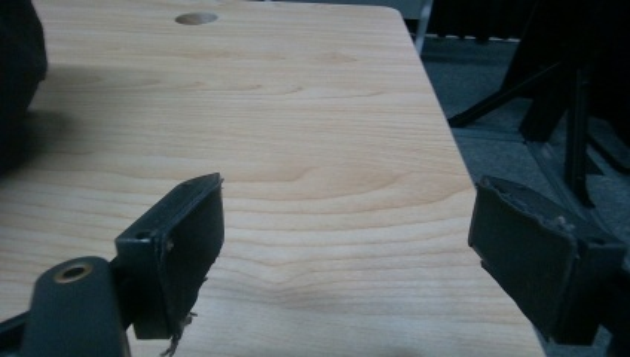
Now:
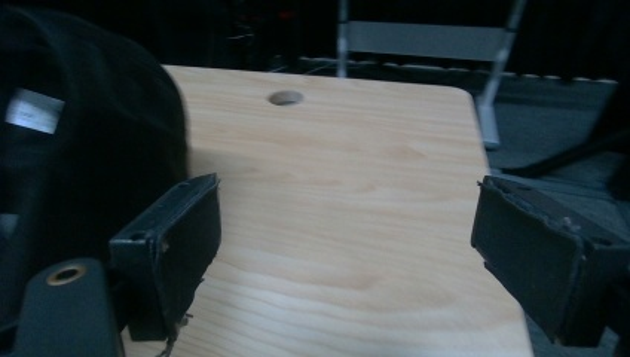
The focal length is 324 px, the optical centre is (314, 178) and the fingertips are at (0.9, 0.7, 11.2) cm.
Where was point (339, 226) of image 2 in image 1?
[262, 125]
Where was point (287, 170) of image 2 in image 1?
[197, 79]
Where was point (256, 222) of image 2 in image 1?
[157, 129]
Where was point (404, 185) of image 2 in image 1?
[337, 84]
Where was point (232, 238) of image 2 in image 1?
[127, 148]
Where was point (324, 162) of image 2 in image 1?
[243, 71]
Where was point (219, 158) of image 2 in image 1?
[109, 73]
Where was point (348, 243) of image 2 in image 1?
[273, 139]
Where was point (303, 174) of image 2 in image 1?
[217, 82]
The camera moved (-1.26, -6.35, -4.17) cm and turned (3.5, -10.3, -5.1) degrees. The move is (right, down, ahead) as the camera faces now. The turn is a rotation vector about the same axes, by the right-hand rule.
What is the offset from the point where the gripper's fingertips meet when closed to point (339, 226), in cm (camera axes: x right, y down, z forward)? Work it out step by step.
In image 1: (262, 125)
Lens distortion: small
Corrected for the turn = (262, 125) rotated by (-3.5, 10.3, 5.1) degrees = (325, 144)
Parallax in y = 144 − 226 = -82 px
Pixels from centre = 144 − 178 = -34 px
Depth = (focal length × move down − pixels from centre × move ahead) / parallax = (324 × (-6.35) − (-34) × (-4.17)) / (-82) = (-2057.4 − 141.78) / (-82) = -2199.18 / (-82) = 26.8 cm
Right of the camera = (x − centre x) × depth / focal length = (339 − 314) × 26.8 / 324 = 2.1 cm
Down from the camera = (y − centre y) × depth / focal length = (226 − 178) × 26.8 / 324 = 4.0 cm
From the fingertips = (right, down, depth) − fingertips = (2.1, 4.0, 26.8) − (0.9, 0.7, 11.2) = (1.2, 3.3, 15.6) cm
Would closing now pinch that exact spot? no
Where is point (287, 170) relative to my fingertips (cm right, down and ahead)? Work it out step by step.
In image 1: (197, 79)
Lens distortion: small
Corrected for the turn = (197, 79) rotated by (-3.5, 10.3, 5.1) degrees = (268, 97)
Parallax in y = 97 − 170 = -73 px
Pixels from centre = 97 − 178 = -81 px
Depth = (focal length × move down − pixels from centre × move ahead) / parallax = (324 × (-6.35) − (-81) × (-4.17)) / (-73) = (-2057.4 − 337.77) / (-73) = -2395.17 / (-73) = 32.8 cm
Right of the camera = (x − centre x) × depth / focal length = (287 − 314) × 32.8 / 324 = -2.7 cm
Down from the camera = (y − centre y) × depth / focal length = (170 − 178) × 32.8 / 324 = -0.8 cm
From the fingertips = (right, down, depth) − fingertips = (-2.7, -0.8, 32.8) − (0.9, 0.7, 11.2) = (-3.6, -1.5, 21.6) cm
Would closing now pinch that exact spot? no
